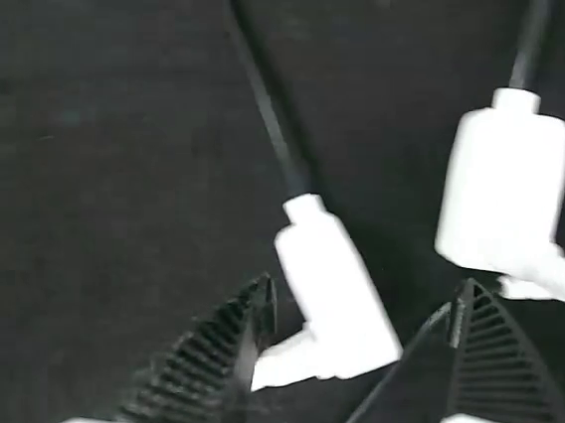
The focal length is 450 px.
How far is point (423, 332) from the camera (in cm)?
15.9
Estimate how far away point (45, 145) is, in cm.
15.2
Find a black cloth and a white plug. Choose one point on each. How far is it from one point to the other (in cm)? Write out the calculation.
Black cloth: at (142, 194), depth: about 15.3 cm
White plug: at (348, 340), depth: about 14.4 cm
Difference across the image: about 8.4 cm
Depth difference = 15.3 - 14.4 = 0.9 cm
Distance = sqrt(difference across the image^2 + depth difference^2) = sqrt(8.4^2 + 0.9^2) = 8.4 cm
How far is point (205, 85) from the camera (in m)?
0.148
